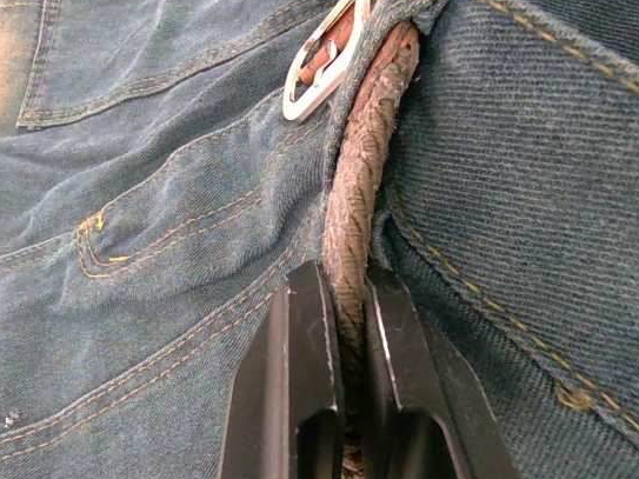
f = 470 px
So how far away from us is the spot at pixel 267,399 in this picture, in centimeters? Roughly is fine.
About 6 cm from the camera.

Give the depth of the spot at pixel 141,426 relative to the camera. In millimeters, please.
I'd say 133 mm.

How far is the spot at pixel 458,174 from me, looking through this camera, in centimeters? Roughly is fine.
Around 9 cm.

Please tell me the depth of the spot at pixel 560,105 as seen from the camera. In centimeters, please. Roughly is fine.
7 cm, roughly.

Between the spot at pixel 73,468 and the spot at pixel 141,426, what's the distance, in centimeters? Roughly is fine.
Close to 3 cm.

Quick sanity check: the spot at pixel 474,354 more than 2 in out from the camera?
Yes.

